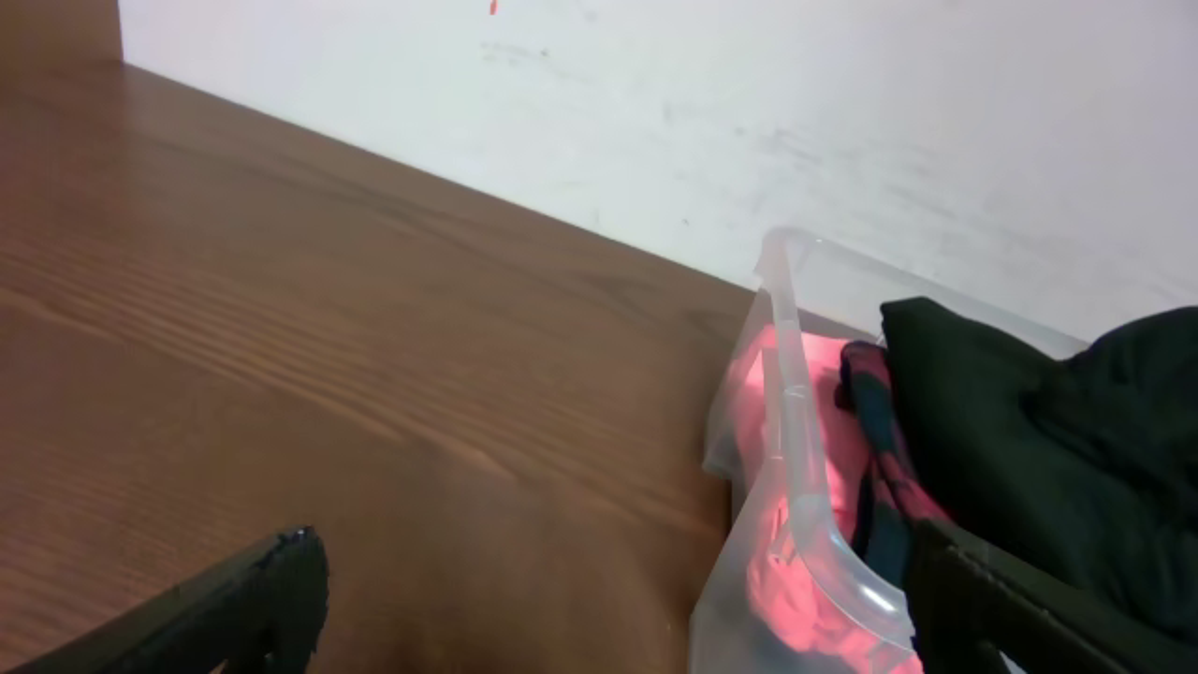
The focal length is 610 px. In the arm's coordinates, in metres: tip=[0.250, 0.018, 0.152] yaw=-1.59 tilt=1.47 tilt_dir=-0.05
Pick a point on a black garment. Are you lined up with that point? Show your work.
Black garment: pixel (1051, 440)
Going straight down, the gripper lands: below the picture
Error right in the picture ≈ 0.211 m
Error up in the picture ≈ 0.130 m
Picture right, in the arm's axes = (cos(yaw), sin(yaw)) = (cos(-1.59), sin(-1.59)) = (-0.019, -1.000)
Picture up, in the arm's axes = (-sin(yaw), cos(yaw)) = (1.000, -0.019)
Move = error right × picture right + error up × picture up = 0.211 × (-0.019, -1.000) + 0.130 × (1.000, -0.019) = (0.126, -0.213) m
New position = tip + move = (0.250, 0.018) + (0.126, -0.213) = (0.376, -0.195) m
Length of the move = √(0.126² + (-0.213)²) = 0.247 m
Lined up (within 0.02 m)? 0.247 ≥ 0.02, so no
